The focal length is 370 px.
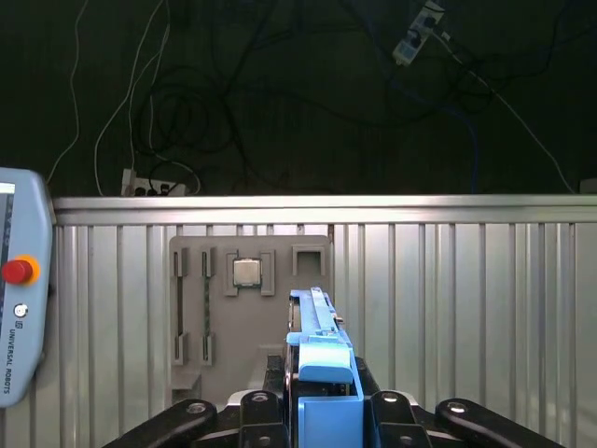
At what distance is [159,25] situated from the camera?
1321 mm

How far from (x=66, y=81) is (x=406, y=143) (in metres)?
1.256

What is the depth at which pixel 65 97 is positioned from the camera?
1.332m

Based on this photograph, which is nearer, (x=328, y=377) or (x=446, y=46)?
(x=328, y=377)

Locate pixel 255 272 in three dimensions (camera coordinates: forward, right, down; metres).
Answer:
(0.464, -0.054, 0.054)

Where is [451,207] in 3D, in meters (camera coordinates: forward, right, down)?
(0.482, 0.201, -0.028)

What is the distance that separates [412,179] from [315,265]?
963mm

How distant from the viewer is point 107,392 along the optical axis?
1.596 feet

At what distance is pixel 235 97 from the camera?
131.5 centimetres

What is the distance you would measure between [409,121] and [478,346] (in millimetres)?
1012

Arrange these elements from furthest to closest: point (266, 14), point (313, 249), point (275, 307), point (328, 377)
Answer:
point (266, 14)
point (275, 307)
point (313, 249)
point (328, 377)

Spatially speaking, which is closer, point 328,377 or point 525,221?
point 328,377

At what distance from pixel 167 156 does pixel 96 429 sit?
3.303 ft

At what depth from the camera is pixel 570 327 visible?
19.04 inches

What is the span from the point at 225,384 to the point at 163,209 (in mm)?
241

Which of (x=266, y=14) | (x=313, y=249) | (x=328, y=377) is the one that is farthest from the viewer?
(x=266, y=14)

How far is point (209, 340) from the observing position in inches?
17.99

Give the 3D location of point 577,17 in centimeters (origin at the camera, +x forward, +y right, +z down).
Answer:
(131.5, 100.4, -76.1)

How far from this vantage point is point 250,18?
4.292 ft

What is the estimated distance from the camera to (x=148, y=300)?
19.15 inches

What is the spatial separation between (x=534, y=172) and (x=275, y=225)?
1.240 metres

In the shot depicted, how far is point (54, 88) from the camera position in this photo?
4.376ft

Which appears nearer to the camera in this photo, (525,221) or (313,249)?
(313,249)
